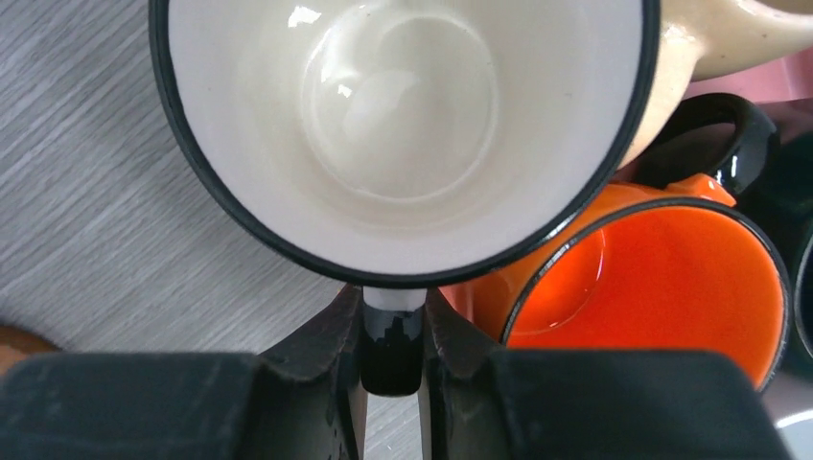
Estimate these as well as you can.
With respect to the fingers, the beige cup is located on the right.
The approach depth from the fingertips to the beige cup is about 19 millimetres.
